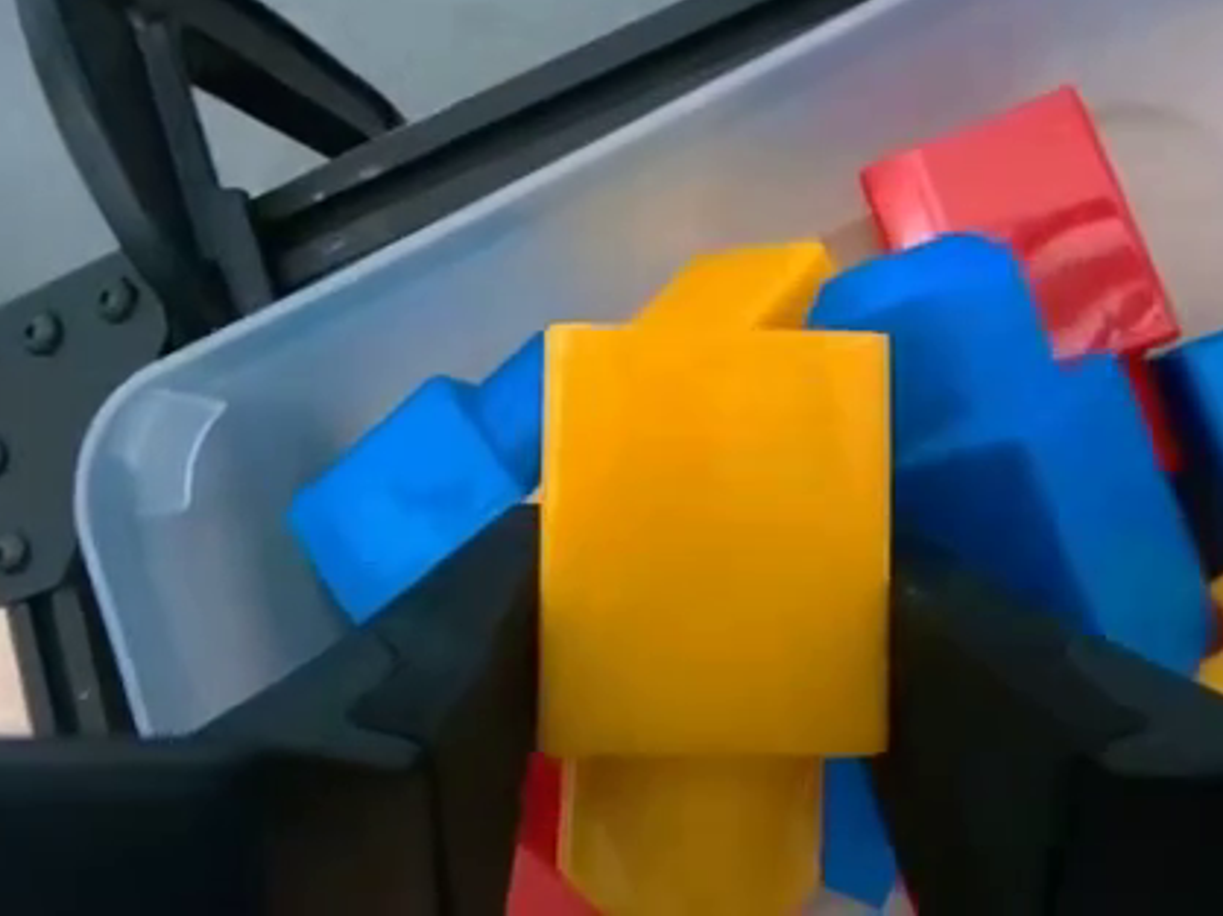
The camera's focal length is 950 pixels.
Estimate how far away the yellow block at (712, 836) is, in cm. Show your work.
Real span ~ 2.5 cm
Opposite edges: (563, 836), (817, 836)
Span in pixels = 817 - 563 = 254 px
Distance from the camera = focal length * real span / span in pixels = 950 * 2.5 / 254 = 9.4 cm
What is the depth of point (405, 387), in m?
0.16
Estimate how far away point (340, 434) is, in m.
0.17
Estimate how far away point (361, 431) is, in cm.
16.7
